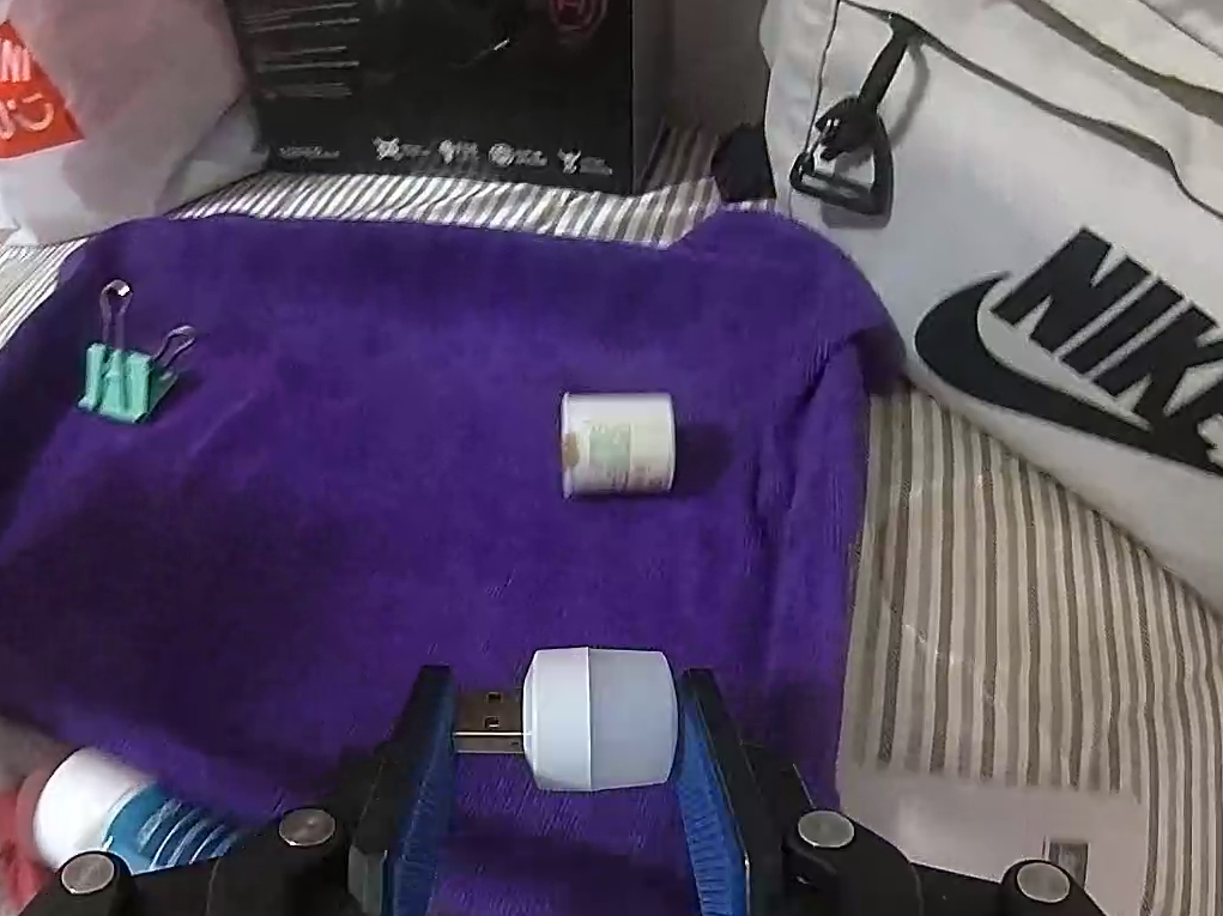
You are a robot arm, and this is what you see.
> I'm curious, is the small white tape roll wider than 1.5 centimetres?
Yes.
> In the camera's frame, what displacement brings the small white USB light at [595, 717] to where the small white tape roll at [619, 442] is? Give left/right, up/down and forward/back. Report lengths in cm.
1.0 centimetres right; 4.8 centimetres up; 10.0 centimetres forward.
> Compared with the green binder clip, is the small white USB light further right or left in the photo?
Right.
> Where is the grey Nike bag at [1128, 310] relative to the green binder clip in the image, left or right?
Right.
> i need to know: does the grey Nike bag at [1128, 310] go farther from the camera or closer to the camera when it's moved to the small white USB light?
Closer.
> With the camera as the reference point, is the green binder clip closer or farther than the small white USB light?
Farther.
